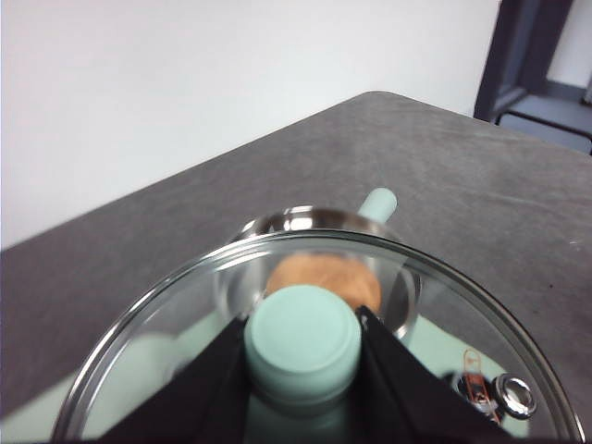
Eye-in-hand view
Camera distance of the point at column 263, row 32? 694 mm or so.
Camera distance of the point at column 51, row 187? 559 mm or so.
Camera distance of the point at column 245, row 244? 189 mm or so.
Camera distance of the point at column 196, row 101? 660 mm or so.
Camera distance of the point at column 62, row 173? 562 mm or so.
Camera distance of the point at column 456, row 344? 155 mm or so.
